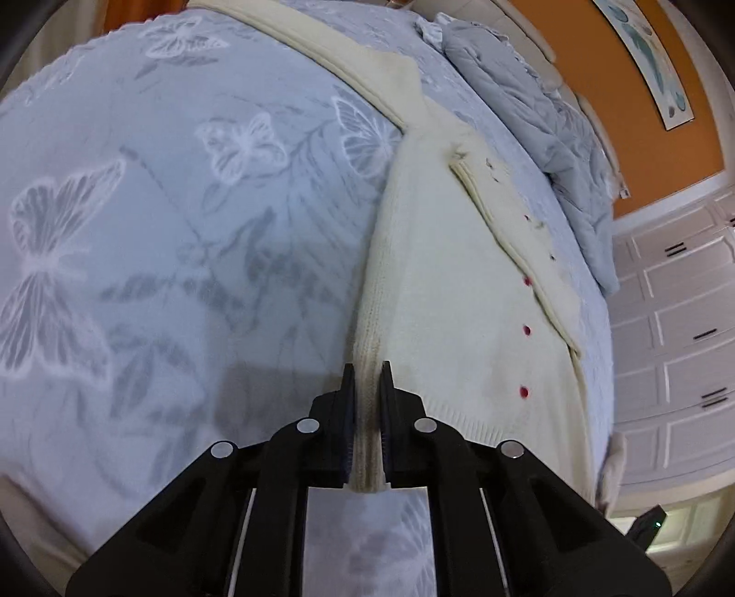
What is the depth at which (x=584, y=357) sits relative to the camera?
527 millimetres

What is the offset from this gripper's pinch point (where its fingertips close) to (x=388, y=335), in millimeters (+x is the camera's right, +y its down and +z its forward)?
(14, -12, 46)

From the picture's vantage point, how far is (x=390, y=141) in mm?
266

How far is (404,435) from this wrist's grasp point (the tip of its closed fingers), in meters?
0.05

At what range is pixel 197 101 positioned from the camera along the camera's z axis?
0.481 ft

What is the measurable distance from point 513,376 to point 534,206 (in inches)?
19.16

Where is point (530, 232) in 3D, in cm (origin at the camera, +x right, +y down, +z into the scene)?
(28.4, -11.4, 42.2)

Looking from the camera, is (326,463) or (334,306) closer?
(326,463)

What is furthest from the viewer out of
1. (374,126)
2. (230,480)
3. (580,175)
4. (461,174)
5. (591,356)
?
(580,175)

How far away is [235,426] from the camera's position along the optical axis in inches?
4.80

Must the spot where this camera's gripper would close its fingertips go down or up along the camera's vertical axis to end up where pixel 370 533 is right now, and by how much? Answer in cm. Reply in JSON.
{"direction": "down", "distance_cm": 12.3}

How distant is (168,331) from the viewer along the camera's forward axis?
114 mm

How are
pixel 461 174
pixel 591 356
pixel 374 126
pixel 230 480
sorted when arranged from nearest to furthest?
pixel 230 480
pixel 374 126
pixel 461 174
pixel 591 356

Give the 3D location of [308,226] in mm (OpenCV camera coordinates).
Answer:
(-38, -48, 179)

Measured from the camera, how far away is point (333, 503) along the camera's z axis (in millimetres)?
137

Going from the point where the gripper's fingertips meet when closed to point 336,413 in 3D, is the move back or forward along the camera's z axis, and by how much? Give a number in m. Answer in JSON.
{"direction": "back", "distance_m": 0.044}

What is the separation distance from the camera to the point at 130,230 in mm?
110

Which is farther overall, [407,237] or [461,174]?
[461,174]

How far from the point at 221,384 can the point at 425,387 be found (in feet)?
0.42

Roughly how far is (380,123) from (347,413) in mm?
294

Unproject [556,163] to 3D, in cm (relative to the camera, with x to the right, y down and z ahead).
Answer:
(70.5, -50.3, 78.8)

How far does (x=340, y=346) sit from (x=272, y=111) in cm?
19.3

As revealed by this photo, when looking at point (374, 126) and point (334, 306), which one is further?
point (374, 126)

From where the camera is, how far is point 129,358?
98 millimetres

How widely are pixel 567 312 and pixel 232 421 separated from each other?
1.773 ft

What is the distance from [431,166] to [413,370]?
22.8cm

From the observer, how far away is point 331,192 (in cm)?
19.8
